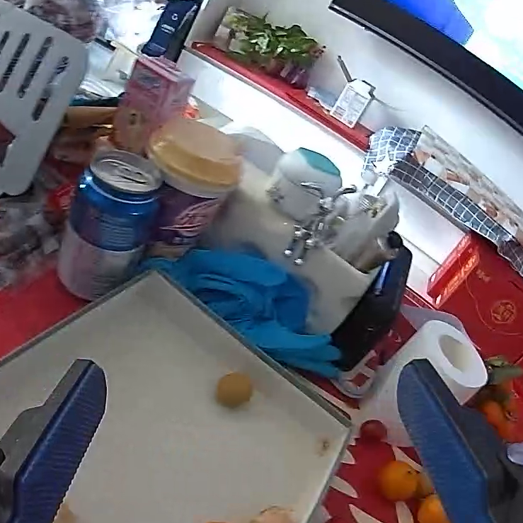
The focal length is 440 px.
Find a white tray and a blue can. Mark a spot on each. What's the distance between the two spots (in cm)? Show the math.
White tray: pixel (173, 461), depth ≈ 23.3 cm
Blue can: pixel (113, 209), depth ≈ 25.3 cm
Offset in the image plane ≈ 15.3 cm
Depth offset = 25.3 - 23.3 = 2.0 cm
Total distance = sqrt(offset in the image plane^2 + depth offset^2) = sqrt(15.3^2 + 2.0^2) = 15.4 cm
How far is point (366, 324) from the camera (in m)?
0.335
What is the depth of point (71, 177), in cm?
34.9
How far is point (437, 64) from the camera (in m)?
1.414
